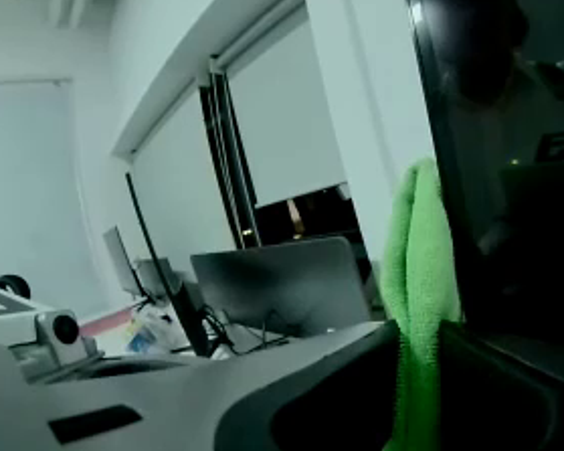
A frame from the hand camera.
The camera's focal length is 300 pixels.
1. The point at (282, 57) — depth?
Roughly 97.2 centimetres.
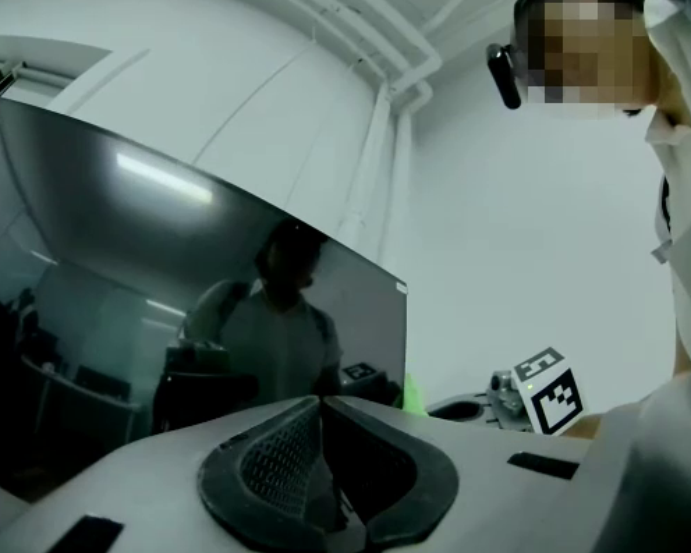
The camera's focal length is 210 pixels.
2. The person located at (280, 323) — depth?
Roughly 14.9 centimetres.
